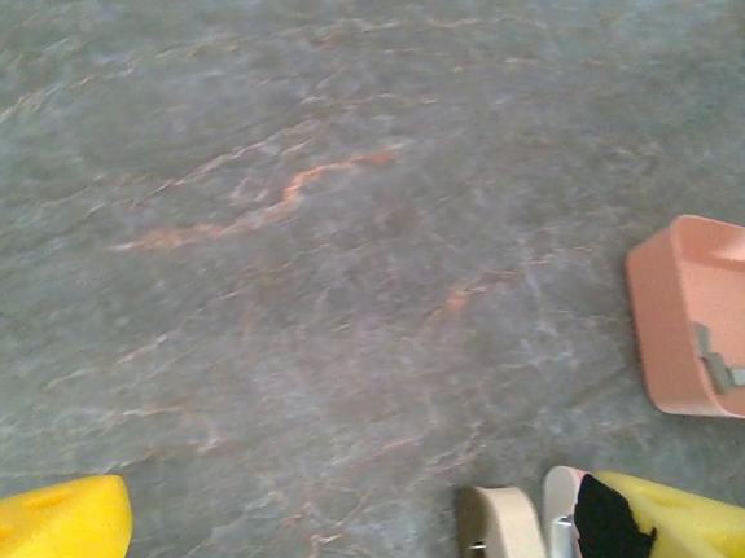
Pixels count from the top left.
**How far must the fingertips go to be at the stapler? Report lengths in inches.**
6.6

